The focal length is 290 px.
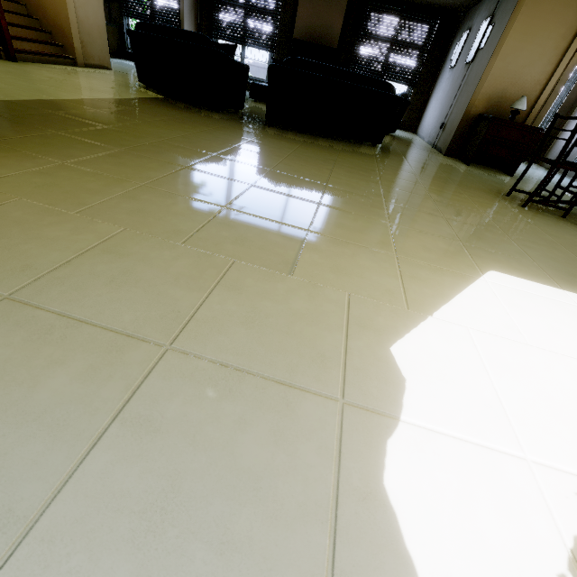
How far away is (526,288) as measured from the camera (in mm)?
1584

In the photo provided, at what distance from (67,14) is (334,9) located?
21.4ft

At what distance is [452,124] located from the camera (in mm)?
5938

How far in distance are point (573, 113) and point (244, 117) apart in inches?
378

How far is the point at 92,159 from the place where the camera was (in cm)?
183

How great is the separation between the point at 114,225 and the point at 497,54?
268 inches

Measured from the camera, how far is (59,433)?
59 centimetres

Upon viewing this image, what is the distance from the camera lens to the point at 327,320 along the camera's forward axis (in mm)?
1032

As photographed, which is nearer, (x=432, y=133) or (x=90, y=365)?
(x=90, y=365)

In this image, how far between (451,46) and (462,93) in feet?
10.8

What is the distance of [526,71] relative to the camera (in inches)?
196

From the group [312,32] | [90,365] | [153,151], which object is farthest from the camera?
[312,32]

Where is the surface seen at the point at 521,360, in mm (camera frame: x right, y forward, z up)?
(865, 1071, -266)

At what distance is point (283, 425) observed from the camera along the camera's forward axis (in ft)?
2.27

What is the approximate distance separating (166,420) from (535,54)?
7427mm

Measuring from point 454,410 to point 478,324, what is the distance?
1.75ft

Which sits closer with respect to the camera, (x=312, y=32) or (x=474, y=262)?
(x=474, y=262)

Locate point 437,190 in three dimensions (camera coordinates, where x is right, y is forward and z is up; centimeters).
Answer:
(161, 312, 106)

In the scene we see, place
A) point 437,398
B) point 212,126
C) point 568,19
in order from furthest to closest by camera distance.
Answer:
point 568,19, point 212,126, point 437,398

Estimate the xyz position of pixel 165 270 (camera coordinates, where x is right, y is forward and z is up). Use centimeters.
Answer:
(-46, 107, 7)

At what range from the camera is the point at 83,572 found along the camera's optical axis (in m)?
0.44

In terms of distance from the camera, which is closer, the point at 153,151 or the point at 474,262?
the point at 474,262

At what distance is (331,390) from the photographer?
80 centimetres
